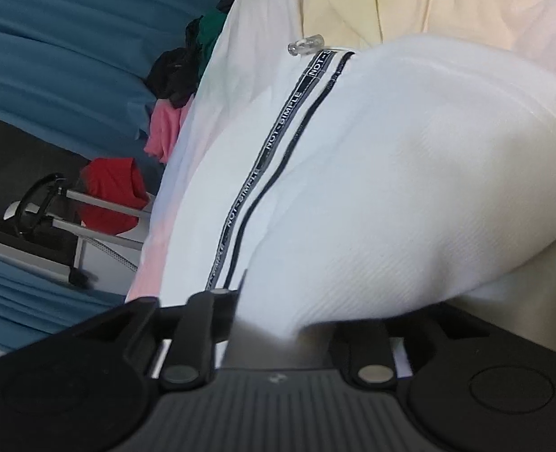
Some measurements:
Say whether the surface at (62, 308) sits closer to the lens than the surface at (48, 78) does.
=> No
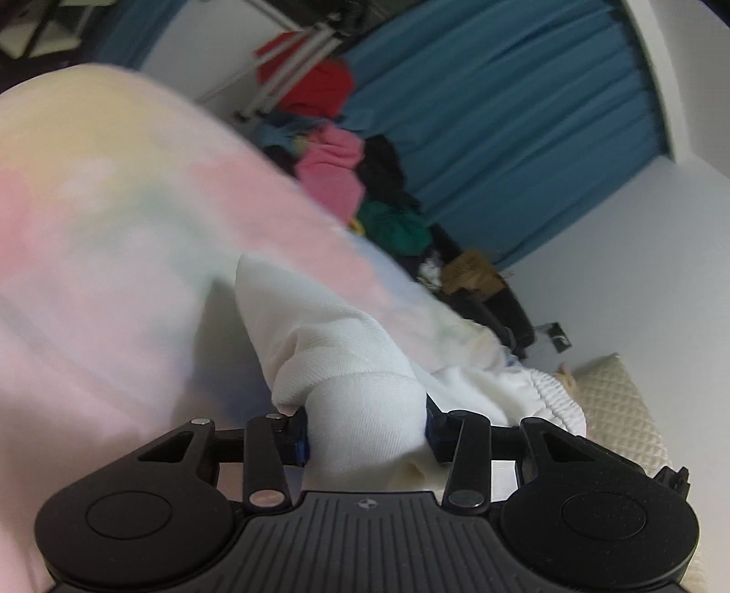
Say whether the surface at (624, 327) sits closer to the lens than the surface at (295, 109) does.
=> No
